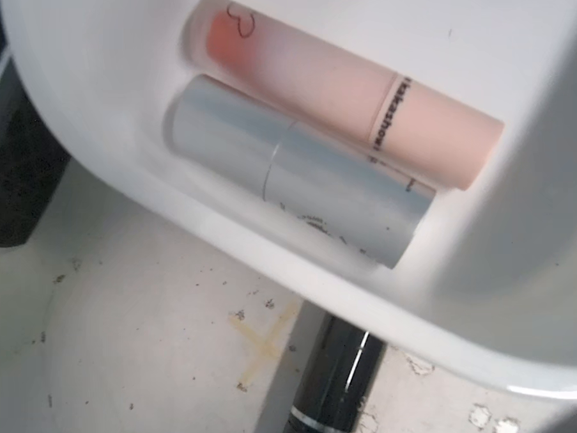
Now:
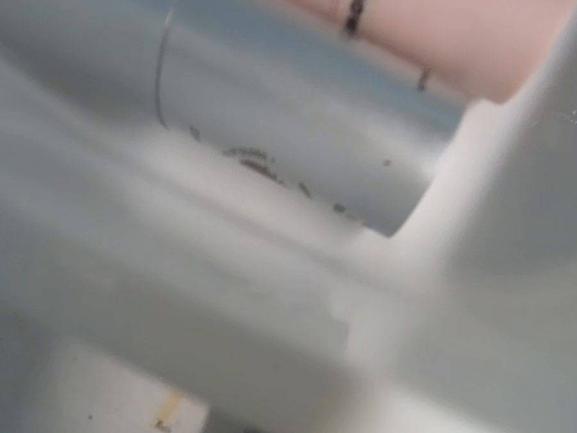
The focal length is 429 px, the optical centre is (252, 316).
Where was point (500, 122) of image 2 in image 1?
[465, 203]
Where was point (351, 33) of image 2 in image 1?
[374, 156]
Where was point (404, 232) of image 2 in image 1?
[400, 267]
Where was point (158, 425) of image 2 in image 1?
[239, 386]
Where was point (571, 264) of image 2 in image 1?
[511, 292]
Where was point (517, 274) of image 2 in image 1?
[477, 296]
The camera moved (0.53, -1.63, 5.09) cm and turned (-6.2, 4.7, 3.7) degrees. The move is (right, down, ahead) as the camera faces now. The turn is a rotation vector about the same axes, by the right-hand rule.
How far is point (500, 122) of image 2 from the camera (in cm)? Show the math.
In image 1: (465, 203)
Lens distortion: small, but non-square pixels can throw off triangulation
Estimated depth ≈ 7.8 cm
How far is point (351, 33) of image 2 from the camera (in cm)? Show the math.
In image 1: (374, 156)
Lens distortion: small, but non-square pixels can throw off triangulation
Estimated depth ≈ 6.8 cm
